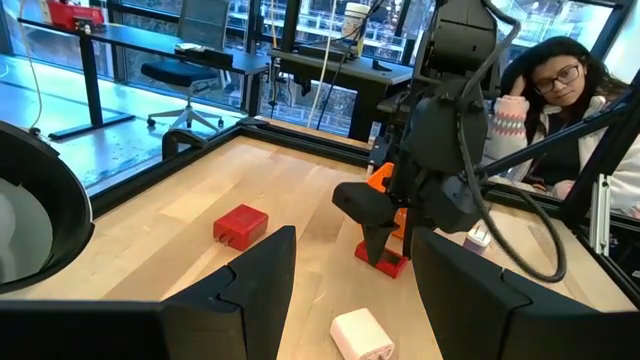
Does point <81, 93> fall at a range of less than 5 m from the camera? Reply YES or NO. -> YES
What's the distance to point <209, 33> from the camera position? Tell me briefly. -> 2.68 m.
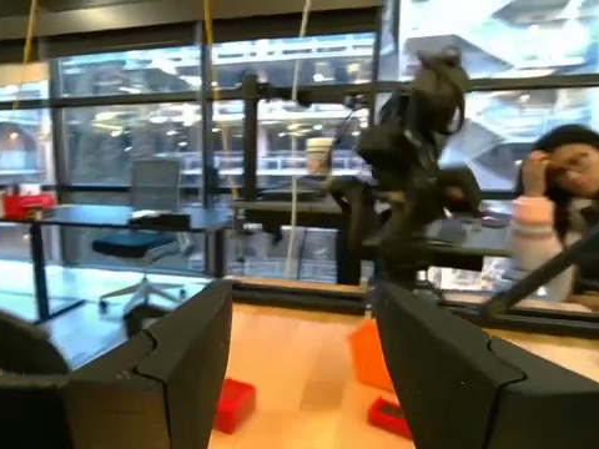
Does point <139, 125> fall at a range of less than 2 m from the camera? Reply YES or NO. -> NO
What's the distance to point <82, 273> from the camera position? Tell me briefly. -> 3.55 m.
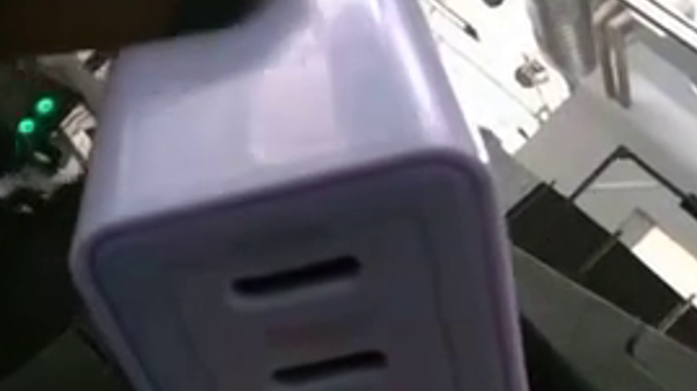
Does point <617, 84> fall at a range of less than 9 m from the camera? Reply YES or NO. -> YES
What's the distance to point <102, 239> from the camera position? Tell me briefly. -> 0.06 m.
